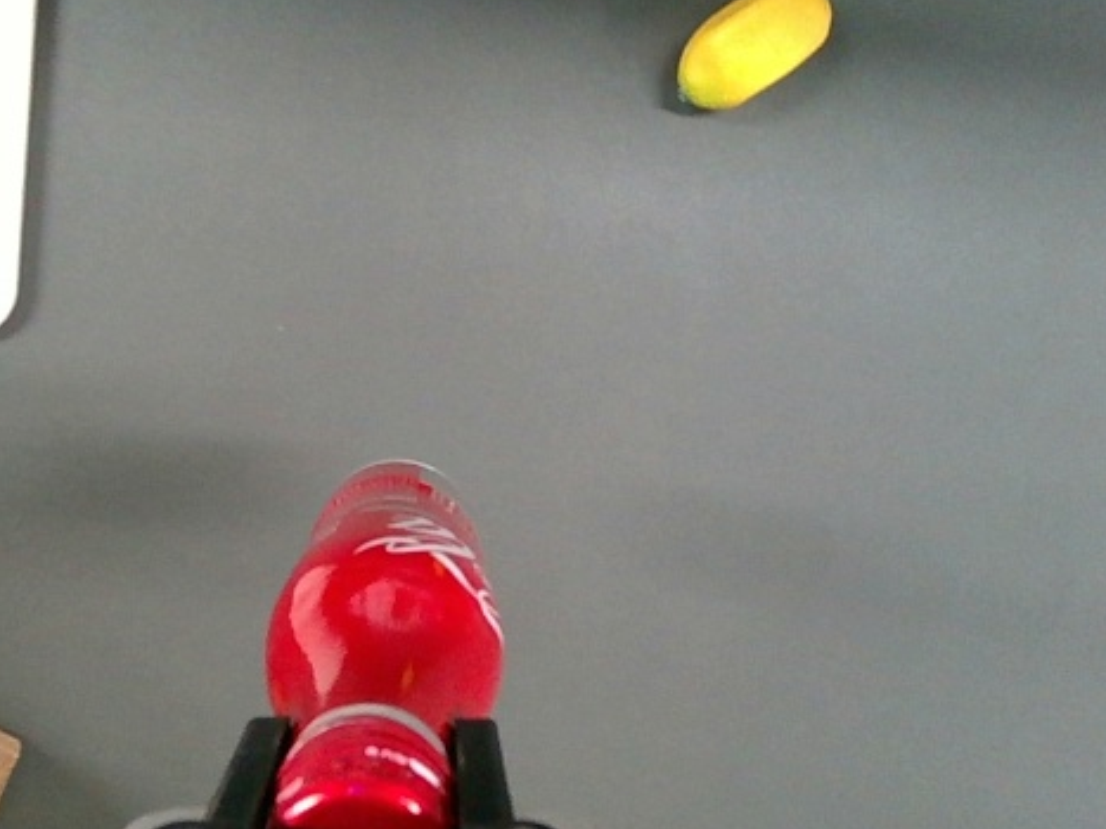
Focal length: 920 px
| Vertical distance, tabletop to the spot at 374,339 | 0.000 m |
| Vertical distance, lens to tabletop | 0.549 m |
